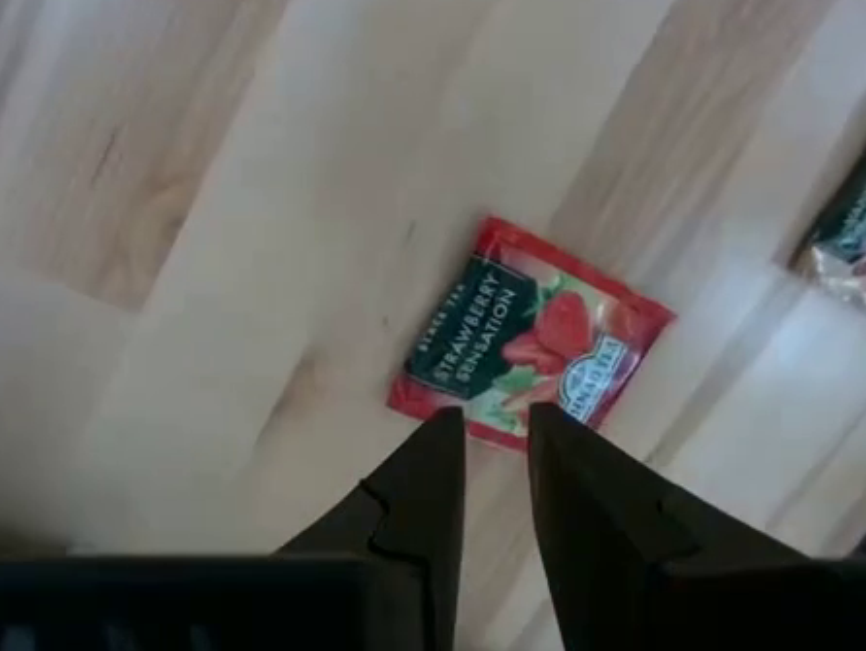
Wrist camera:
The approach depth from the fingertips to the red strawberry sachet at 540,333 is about 8.9 cm.
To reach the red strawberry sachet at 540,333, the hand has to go right.
